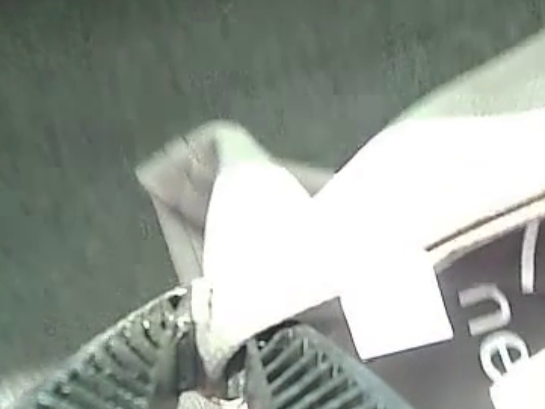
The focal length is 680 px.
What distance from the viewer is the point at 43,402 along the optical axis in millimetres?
92

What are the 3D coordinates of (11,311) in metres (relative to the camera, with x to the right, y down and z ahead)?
(-0.079, 0.032, 0.210)

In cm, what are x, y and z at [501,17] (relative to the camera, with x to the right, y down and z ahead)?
(6.3, -5.2, 18.9)

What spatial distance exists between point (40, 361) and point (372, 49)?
135mm

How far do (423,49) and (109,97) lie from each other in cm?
9.4

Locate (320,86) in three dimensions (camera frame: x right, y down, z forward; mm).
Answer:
(14, -34, 197)

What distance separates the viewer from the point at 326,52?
0.197 m

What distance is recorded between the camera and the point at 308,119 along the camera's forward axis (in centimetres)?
19.8

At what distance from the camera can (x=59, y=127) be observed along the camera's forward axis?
8.27 inches

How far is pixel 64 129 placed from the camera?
21.0 centimetres

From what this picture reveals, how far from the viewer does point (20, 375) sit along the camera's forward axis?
208mm

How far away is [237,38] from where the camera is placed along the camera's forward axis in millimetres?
202

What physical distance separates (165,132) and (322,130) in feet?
0.154

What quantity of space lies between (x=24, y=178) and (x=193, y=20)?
71 mm

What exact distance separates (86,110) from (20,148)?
2.4 cm

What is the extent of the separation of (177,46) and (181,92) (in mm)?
14

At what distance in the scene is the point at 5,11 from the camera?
0.213 m

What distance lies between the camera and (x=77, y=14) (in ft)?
0.686
